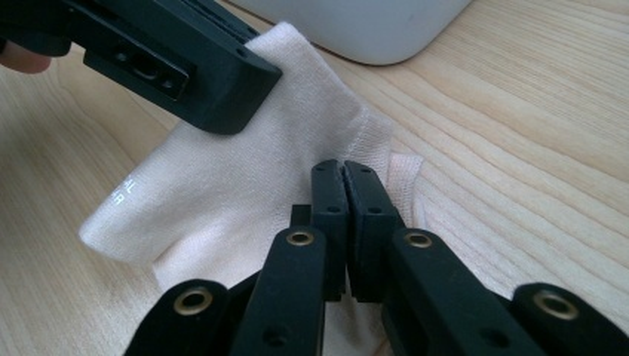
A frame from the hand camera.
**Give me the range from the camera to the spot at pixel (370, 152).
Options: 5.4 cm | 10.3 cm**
10.3 cm

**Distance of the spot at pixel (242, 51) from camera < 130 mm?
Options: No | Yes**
Yes

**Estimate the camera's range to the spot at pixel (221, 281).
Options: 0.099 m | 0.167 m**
0.099 m

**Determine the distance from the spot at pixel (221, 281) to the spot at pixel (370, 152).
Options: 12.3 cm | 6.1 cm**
6.1 cm

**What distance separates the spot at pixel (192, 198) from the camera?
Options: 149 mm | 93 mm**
93 mm

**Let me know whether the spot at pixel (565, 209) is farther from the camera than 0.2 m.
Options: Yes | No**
No

